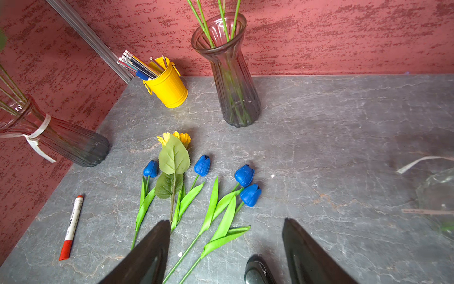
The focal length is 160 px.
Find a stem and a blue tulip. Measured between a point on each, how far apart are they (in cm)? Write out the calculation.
Stem: pixel (199, 235), depth ≈ 32.0 cm
Blue tulip: pixel (202, 166), depth ≈ 36.6 cm
Gap across the image ≈ 12.2 cm
Depth gap = 36.6 - 32.0 = 4.6 cm
Distance = √(gap across the image² + depth gap²) = √(12.2² + 4.6²) = 13.0 cm
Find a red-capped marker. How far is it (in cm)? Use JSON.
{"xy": [79, 199], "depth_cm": 44.9}
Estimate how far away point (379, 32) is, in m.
0.333
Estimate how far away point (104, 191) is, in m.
0.454
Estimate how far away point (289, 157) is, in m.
0.350
